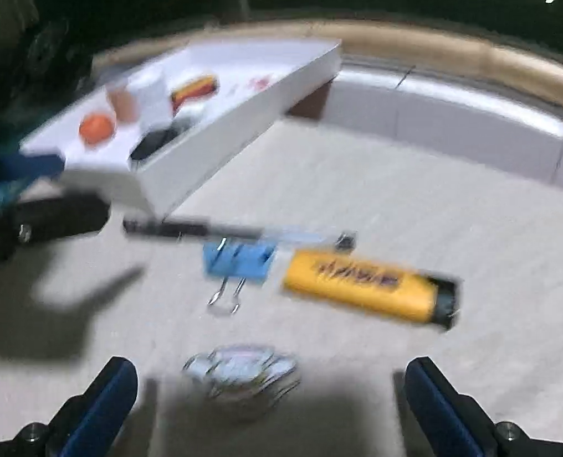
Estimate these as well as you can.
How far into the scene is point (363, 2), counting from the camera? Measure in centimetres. 39.3
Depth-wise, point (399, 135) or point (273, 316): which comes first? point (273, 316)
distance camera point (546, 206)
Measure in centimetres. 18.0
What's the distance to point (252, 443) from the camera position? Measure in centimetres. 11.1
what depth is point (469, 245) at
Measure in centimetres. 16.7
